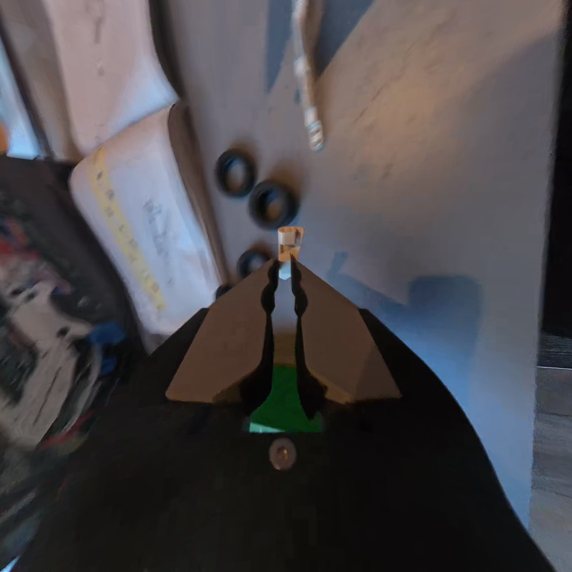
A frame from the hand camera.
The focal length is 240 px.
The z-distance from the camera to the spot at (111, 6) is 24.7 centimetres.
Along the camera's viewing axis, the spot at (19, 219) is 29.3 centimetres out.
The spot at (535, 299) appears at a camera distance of 17.0 centimetres.
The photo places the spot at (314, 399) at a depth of 7.3 centimetres.
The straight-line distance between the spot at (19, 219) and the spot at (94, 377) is 23.0 centimetres.
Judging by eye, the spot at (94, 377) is 35.8 centimetres from the camera.
